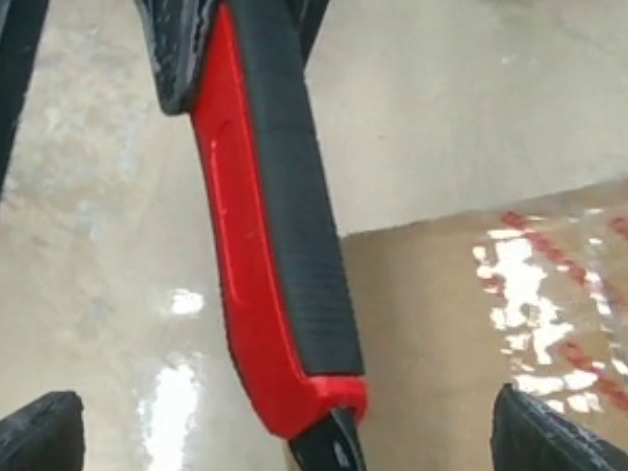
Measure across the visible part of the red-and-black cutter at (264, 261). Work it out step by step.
Actual size ≈ 2.6 cm
Opposite edges: (221, 270), (338, 247)
Size in the image = sqrt((338 - 221)^2 + (270 - 247)^2) = 119 px
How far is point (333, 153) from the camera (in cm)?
48.1
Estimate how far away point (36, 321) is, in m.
0.455
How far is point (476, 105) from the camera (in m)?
0.486
